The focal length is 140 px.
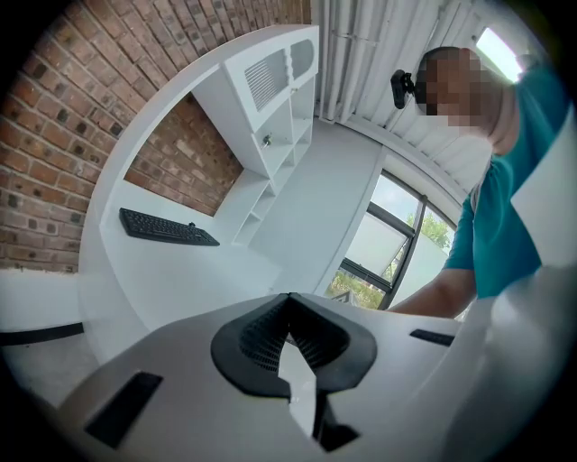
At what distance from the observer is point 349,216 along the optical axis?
1406mm

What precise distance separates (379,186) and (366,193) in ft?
1.94

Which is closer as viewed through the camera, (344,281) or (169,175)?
(169,175)

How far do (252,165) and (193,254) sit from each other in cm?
65.1

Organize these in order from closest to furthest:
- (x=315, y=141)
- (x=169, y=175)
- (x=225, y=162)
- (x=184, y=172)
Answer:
(x=169, y=175) < (x=184, y=172) < (x=225, y=162) < (x=315, y=141)

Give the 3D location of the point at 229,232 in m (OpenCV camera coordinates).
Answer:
(-0.385, 0.011, 0.865)

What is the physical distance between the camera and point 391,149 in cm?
146.2

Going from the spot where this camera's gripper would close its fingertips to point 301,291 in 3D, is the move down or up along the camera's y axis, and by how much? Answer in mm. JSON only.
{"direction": "down", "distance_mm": 583}

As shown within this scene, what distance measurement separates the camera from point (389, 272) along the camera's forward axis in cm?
163.6

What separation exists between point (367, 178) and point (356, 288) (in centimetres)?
141.9

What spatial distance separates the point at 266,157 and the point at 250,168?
13.8cm

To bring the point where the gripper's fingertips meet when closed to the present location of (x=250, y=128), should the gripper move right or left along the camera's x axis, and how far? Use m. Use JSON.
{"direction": "left", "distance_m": 0.156}

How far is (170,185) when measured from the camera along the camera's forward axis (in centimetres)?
55.9

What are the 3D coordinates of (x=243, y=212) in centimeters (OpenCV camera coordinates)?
(-28.8, -12.1, 87.4)

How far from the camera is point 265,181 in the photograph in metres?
0.89

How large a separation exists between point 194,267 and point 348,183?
1.61 meters

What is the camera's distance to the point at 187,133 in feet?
1.60

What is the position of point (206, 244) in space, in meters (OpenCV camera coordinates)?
(-0.368, 0.061, 0.563)

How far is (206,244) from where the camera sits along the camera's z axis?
56.9cm

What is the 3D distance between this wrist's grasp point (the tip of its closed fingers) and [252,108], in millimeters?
593

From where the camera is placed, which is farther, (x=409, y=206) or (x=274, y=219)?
(x=409, y=206)

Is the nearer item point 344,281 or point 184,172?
point 184,172

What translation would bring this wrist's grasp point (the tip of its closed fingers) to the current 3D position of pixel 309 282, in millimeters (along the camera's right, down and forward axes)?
(224, 487, 1234)

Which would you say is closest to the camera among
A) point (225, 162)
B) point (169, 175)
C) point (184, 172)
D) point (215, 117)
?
point (215, 117)

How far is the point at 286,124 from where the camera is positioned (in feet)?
2.42

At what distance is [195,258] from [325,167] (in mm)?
1569

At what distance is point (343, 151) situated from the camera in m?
1.51
